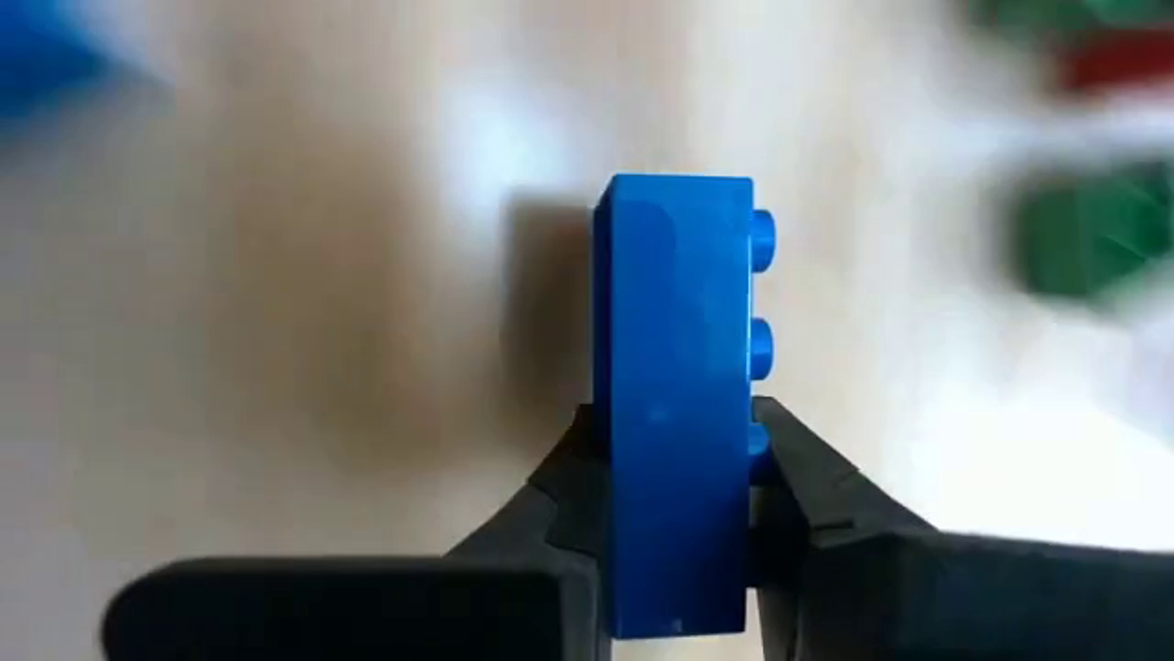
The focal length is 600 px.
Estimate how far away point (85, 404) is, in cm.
9.1
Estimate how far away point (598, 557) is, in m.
0.064
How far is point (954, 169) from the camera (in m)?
0.144
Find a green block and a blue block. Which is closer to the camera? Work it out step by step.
Green block: at (1094, 235), depth ≈ 13.4 cm
Blue block: at (683, 232), depth ≈ 7.7 cm
Comparison: 7.7 < 13.4
Answer: blue block
